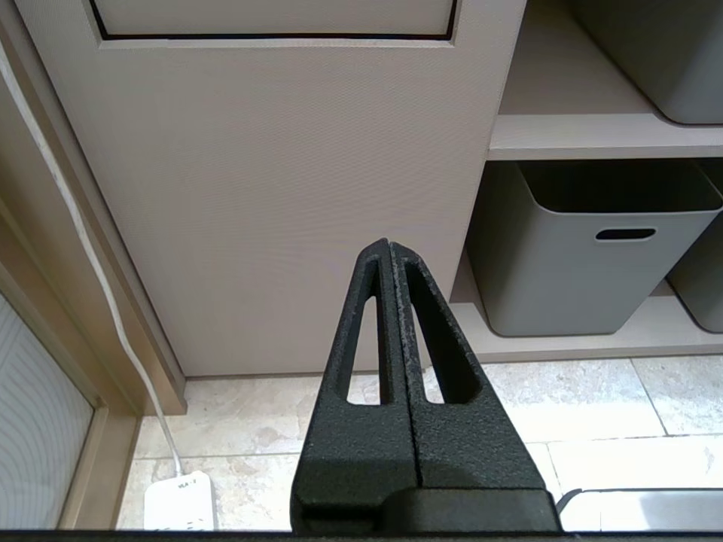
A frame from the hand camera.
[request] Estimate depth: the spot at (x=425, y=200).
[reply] 55.6 cm
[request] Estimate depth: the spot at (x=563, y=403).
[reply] 81.7 cm
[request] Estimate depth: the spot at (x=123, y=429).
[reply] 71.7 cm
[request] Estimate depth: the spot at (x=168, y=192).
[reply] 51.9 cm
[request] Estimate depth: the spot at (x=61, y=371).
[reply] 59.0 cm
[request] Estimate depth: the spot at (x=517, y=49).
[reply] 68.5 cm
